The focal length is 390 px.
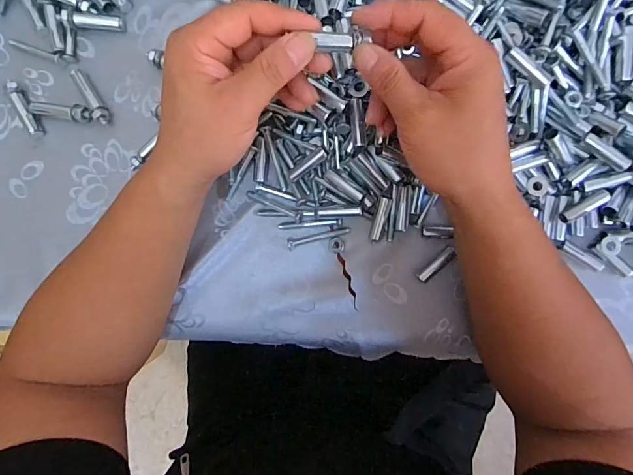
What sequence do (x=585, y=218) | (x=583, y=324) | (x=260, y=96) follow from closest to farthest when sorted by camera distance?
(x=260, y=96) < (x=583, y=324) < (x=585, y=218)

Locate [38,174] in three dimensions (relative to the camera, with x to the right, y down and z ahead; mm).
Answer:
(-259, -59, 361)

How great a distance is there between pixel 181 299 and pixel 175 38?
0.219 meters

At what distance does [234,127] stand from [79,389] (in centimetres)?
23.3

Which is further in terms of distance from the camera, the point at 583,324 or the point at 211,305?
the point at 211,305

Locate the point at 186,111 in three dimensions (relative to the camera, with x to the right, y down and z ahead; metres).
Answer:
(-0.079, -0.077, 0.237)

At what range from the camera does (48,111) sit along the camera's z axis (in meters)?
0.354

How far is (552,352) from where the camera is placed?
10.73 inches

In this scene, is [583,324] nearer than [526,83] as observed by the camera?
Yes

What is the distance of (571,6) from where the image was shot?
0.301 metres

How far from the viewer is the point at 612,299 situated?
0.347m

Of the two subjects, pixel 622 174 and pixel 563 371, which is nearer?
pixel 563 371

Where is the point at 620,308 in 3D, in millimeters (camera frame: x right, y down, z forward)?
(270, 63, 345)

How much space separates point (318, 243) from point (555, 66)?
0.237 meters

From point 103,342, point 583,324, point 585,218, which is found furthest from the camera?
point 585,218

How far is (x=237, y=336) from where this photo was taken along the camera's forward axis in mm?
359

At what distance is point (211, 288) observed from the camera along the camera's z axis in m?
0.352

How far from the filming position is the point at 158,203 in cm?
26.5

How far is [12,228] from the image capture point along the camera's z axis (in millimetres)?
363

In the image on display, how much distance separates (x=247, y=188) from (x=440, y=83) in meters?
0.186

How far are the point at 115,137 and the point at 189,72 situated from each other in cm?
16.7

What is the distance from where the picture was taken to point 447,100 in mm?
230

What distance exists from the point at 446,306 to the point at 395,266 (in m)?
0.058
